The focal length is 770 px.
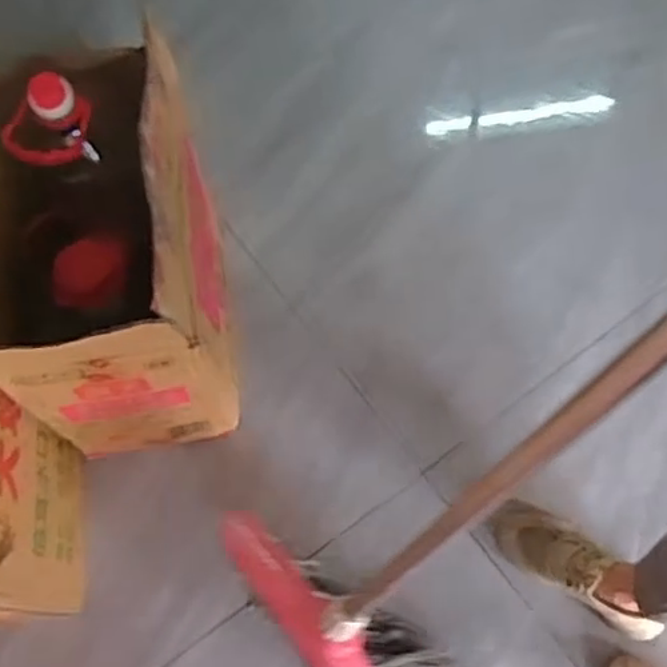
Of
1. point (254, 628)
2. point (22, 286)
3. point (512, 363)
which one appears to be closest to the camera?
point (22, 286)

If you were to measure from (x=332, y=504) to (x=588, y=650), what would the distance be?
42.9 centimetres

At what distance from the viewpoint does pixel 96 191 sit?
3.424 feet

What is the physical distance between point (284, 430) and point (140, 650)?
1.312ft

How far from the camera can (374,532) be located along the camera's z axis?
114.2 cm

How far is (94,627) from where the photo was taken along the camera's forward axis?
1142mm

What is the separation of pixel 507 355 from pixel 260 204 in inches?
19.82

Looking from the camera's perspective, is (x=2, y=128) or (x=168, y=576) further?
(x=168, y=576)

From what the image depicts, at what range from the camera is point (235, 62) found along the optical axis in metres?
1.57

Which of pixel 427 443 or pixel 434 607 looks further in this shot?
pixel 427 443

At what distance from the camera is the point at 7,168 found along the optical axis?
3.092 feet

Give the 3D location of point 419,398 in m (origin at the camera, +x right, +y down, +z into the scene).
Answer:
(0.139, 0.105, 1.247)

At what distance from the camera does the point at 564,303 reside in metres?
1.28

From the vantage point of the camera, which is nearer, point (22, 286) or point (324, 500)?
point (22, 286)

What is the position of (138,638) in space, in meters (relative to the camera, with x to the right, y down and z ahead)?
(-0.299, 0.466, 1.157)

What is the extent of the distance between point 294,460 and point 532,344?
0.43 metres

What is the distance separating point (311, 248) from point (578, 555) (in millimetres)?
647

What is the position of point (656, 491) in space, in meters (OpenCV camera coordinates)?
(0.502, 0.246, 1.196)

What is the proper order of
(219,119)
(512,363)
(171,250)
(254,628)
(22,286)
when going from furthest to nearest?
(219,119), (512,363), (254,628), (22,286), (171,250)

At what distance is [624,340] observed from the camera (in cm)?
124.3

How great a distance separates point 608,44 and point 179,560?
1380mm

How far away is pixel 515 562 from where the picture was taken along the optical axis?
1.09 metres

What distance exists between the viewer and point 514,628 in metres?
1.11
